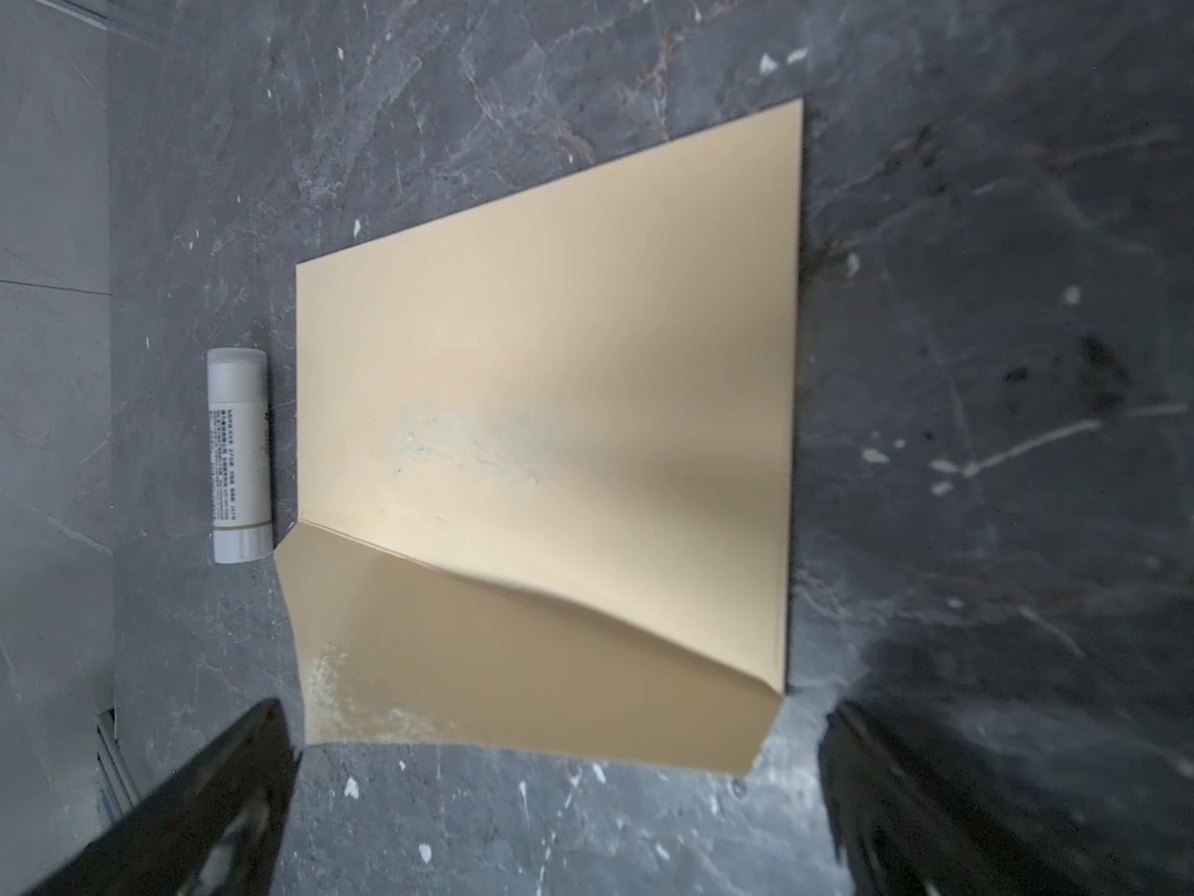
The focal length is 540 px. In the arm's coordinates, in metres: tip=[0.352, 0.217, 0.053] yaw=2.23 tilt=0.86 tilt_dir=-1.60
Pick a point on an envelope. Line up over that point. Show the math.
Envelope: at (531, 558)
Where the gripper would land: (666, 655)
Offset right in the picture ≈ -0.044 m
Offset up in the picture ≈ 0.015 m
Picture right, in the arm's axes = (cos(yaw), sin(yaw)) = (cos(2.23), sin(2.23)) = (-0.612, 0.790)
Picture up, in the arm's axes = (-sin(yaw), cos(yaw)) = (-0.790, -0.612)
Move = offset right × picture right + offset up × picture up = -0.044 × (-0.612, 0.790) + 0.015 × (-0.790, -0.612) = (0.015, -0.044) m
Target = tip + move = (0.352, 0.217) + (0.015, -0.044) = (0.367, 0.173) m
Length of the move = √(0.015² + (-0.044)²) = 0.046 m
Lined up before the move (within 0.02 m)? 0.046 ≥ 0.02, so no
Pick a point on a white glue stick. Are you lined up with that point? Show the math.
White glue stick: at (238, 368)
Where the gripper would land: (666, 655)
Offset right in the picture ≈ -0.222 m
Offset up in the picture ≈ 0.079 m
Picture right, in the arm's axes = (cos(yaw), sin(yaw)) = (cos(2.23), sin(2.23)) = (-0.612, 0.790)
Picture up, in the arm's axes = (-sin(yaw), cos(yaw)) = (-0.790, -0.612)
Move = offset right × picture right + offset up × picture up = -0.222 × (-0.612, 0.790) + 0.079 × (-0.790, -0.612) = (0.073, -0.224) m
Target = tip + move = (0.352, 0.217) + (0.073, -0.224) = (0.425, -0.007) m
Length of the move = √(0.073² + (-0.224)²) = 0.236 m
Lined up (within 0.02 m)? 0.236 ≥ 0.02, so no
